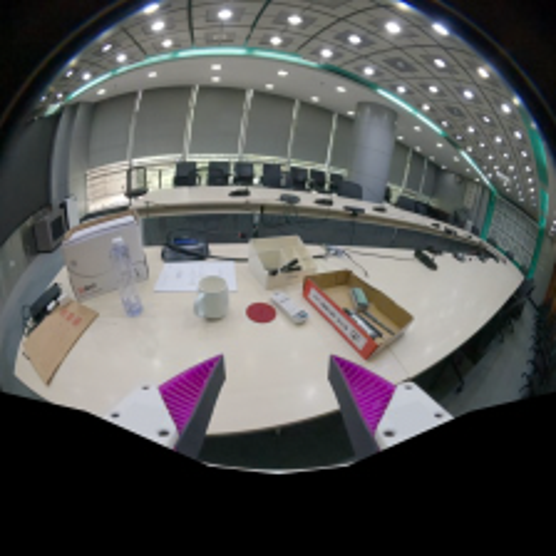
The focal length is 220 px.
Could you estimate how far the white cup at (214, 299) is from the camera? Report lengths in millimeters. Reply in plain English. The white cup at (214, 299) sits 546 millimeters from the camera.
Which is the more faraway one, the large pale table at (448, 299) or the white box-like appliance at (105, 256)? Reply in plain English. For the large pale table at (448, 299) versus the white box-like appliance at (105, 256), the deeper object is the large pale table.
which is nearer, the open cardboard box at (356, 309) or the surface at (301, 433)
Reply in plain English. From the camera's viewpoint, the closer of the open cardboard box at (356, 309) and the surface at (301, 433) is the open cardboard box at (356, 309).
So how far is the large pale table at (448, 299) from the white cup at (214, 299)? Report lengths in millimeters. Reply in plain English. The large pale table at (448, 299) and the white cup at (214, 299) sit about 1110 millimeters from each other.
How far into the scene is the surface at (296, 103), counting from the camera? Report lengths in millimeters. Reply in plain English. From the viewpoint of this photo, the surface at (296, 103) is 4311 millimeters away.
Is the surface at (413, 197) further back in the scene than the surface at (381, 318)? yes
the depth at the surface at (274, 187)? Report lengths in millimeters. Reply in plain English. The depth of the surface at (274, 187) is 5059 millimeters.
